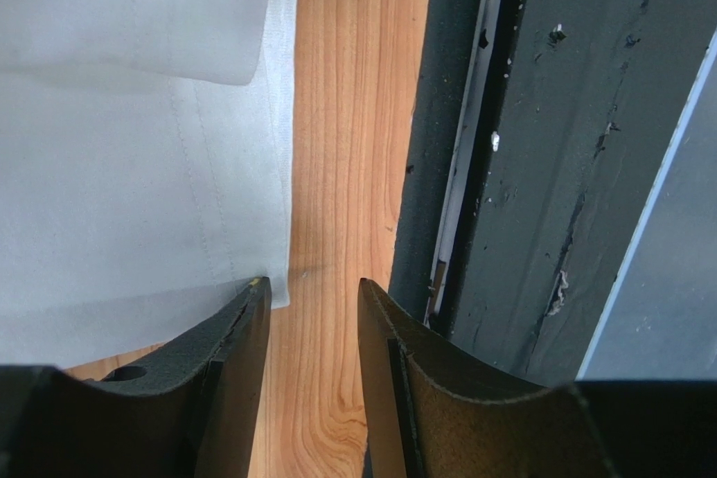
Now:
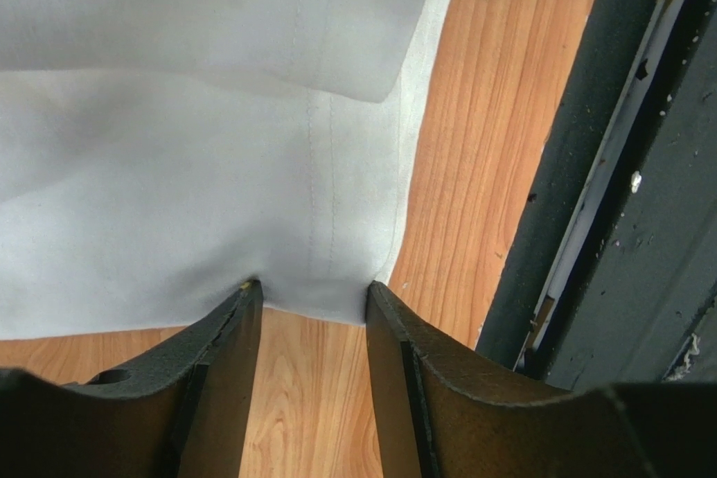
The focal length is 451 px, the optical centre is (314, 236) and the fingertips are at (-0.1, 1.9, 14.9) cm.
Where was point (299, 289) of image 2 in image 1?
[201, 288]
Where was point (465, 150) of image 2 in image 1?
[339, 129]
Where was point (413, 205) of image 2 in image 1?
[299, 191]
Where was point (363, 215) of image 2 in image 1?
[249, 205]
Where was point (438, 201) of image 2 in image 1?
[322, 184]
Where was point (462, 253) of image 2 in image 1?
[354, 233]
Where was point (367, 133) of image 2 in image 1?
[239, 120]
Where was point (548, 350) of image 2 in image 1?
[448, 311]
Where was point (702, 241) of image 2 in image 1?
[555, 187]
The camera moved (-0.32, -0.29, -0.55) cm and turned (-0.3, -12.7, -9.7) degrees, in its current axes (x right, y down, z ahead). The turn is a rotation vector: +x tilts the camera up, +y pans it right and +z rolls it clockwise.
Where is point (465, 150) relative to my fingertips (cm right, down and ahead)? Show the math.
In image 1: (339, 129)
Lens distortion: small
With the camera's turn undone = (339, 129) rotated by (0.3, 12.7, 9.7) degrees = (461, 137)
Parallax in y = 137 - 150 = -13 px
Pixels from centre = 137 - 236 = -99 px
Depth = (focal length × move down - pixels from centre × move ahead) / parallax = (451 × (-0.29) - (-99) × (-0.55)) / (-13) = (-130.79 - 54.45) / (-13) = -185.24 / (-13) = 14.2 cm
Right of the camera = (x - centre x) × depth / focal length = (465 - 314) × 14.2 / 451 = 4.8 cm
Down from the camera = (y - centre y) × depth / focal length = (150 - 236) × 14.2 / 451 = -2.7 cm
Offset = (right, down, depth) - fingertips = (4.8, -2.7, 14.2) - (-0.1, 1.9, 14.9) = (4.9, -4.6, -0.7) cm
Between the fingers? no
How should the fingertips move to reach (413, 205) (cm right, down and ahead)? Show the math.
In image 1: (299, 191)
Lens distortion: small
With the camera's turn undone = (299, 191) rotated by (0.3, 12.7, 9.7) degrees = (408, 194)
Parallax in y = 194 - 205 = -11 px
Pixels from centre = 194 - 236 = -42 px
Depth = (focal length × move down - pixels from centre × move ahead) / parallax = (451 × (-0.29) - (-42) × (-0.55)) / (-11) = (-130.79 - 23.1) / (-11) = -153.89 / (-11) = 14.0 cm
Right of the camera = (x - centre x) × depth / focal length = (413 - 314) × 14.0 / 451 = 3.1 cm
Down from the camera = (y - centre y) × depth / focal length = (205 - 236) × 14.0 / 451 = -1.0 cm
Offset = (right, down, depth) - fingertips = (3.1, -1.0, 14.0) - (-0.1, 1.9, 14.9) = (3.2, -2.9, -0.9) cm
Between the fingers? no
